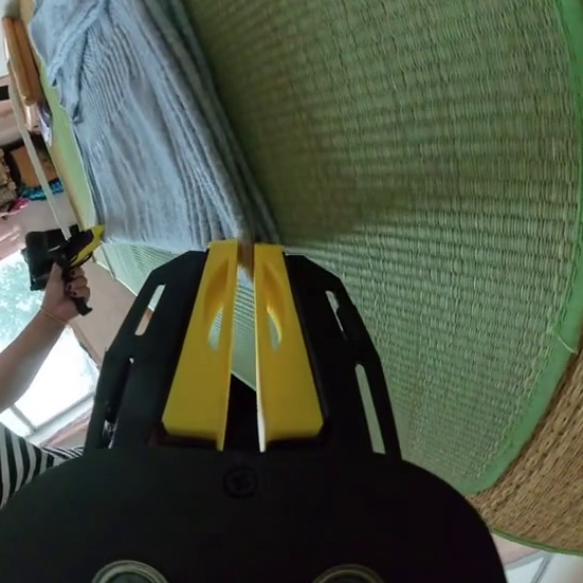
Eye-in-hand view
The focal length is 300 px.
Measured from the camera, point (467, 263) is 11 centimeters away.
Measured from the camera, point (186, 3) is 11 centimeters away.
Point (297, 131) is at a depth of 13 centimeters.
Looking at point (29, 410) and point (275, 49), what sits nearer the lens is point (275, 49).
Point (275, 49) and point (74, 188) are 87 centimeters apart.
